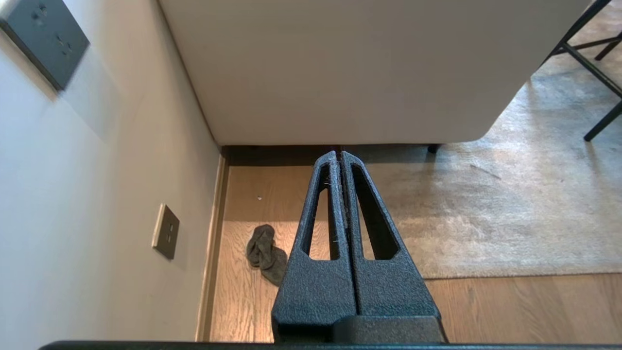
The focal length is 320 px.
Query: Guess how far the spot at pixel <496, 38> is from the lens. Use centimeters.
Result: The z-distance from the camera to the spot at pixel <496, 38> is 67.2 centimeters.
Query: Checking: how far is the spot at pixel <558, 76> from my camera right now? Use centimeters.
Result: The depth of the spot at pixel <558, 76> is 139.3 centimeters.
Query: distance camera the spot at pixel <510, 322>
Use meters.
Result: Relative to the camera, the spot at pixel <510, 322> sits at a depth of 0.889 meters.
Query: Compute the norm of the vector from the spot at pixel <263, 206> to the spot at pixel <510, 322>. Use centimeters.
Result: The Euclidean distance from the spot at pixel <263, 206> to the spot at pixel <510, 322> measures 80.2 centimeters.
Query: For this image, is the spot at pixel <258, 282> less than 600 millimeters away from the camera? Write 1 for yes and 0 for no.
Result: 0
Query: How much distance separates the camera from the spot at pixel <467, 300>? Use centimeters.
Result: From the lens, the spot at pixel <467, 300> is about 91.7 centimeters away.
